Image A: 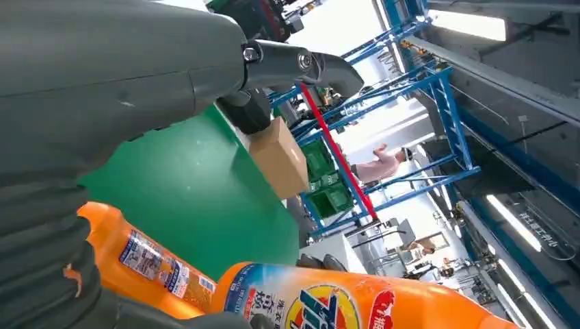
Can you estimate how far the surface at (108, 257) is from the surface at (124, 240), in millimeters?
approx. 25 mm
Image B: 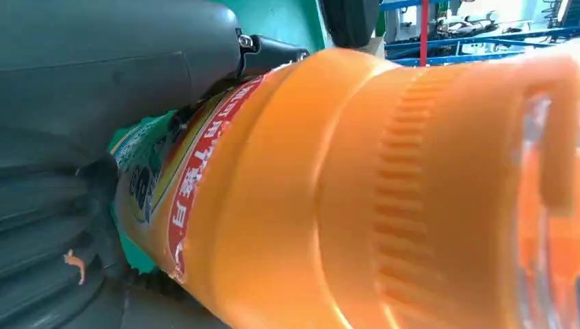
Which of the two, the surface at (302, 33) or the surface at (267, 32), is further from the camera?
the surface at (302, 33)
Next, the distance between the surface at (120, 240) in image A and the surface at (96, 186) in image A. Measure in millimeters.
approx. 124 mm
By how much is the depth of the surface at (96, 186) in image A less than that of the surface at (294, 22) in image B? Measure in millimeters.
253 mm
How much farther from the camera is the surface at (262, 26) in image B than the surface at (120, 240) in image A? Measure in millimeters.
227 mm
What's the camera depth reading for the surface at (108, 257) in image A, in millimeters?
approx. 308 mm
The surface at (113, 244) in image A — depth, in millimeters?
approx. 317 mm
